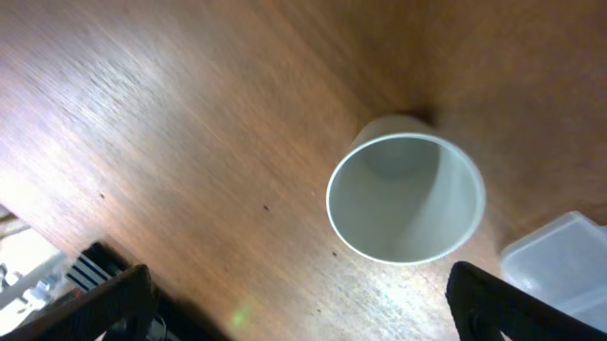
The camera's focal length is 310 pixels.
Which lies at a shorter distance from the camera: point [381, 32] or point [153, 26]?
point [381, 32]

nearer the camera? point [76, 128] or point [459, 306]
point [459, 306]

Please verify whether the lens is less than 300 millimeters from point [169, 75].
yes

